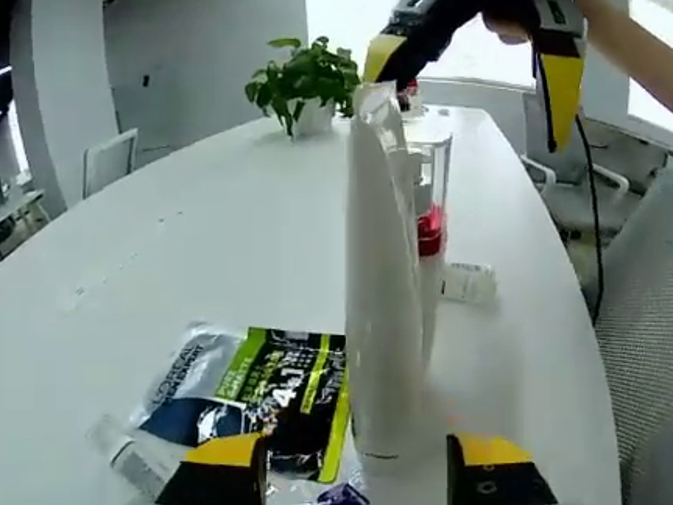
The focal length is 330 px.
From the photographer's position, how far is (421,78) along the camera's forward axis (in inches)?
81.60

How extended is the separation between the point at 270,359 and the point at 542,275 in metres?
0.283

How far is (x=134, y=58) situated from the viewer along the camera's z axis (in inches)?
95.97

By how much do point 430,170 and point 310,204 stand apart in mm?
379

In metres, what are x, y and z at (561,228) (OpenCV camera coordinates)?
(0.998, -0.134, 1.223)

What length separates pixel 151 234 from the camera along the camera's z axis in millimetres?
474

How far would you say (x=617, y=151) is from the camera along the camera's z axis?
1.458m

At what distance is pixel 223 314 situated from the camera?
293 millimetres

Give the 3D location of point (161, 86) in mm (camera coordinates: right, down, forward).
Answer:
(-1679, -1630, 2552)

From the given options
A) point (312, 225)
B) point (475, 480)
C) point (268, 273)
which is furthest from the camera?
point (312, 225)

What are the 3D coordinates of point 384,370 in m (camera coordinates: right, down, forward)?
(0.015, 0.037, 0.098)

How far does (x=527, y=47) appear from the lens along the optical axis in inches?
67.13

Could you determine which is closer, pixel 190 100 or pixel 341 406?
pixel 341 406

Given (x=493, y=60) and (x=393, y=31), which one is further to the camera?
(x=493, y=60)

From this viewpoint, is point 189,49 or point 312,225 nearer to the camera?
point 312,225

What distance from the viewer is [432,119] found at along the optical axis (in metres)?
1.201

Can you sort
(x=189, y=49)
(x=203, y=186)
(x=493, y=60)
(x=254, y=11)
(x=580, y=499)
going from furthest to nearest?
(x=189, y=49)
(x=254, y=11)
(x=493, y=60)
(x=203, y=186)
(x=580, y=499)

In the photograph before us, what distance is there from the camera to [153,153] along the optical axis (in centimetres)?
295.3

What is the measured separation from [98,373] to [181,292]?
0.129 metres

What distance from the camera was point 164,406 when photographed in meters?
0.203

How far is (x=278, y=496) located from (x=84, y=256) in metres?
0.524

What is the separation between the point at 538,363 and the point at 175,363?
29.4cm

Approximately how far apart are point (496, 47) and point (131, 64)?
3.279 meters
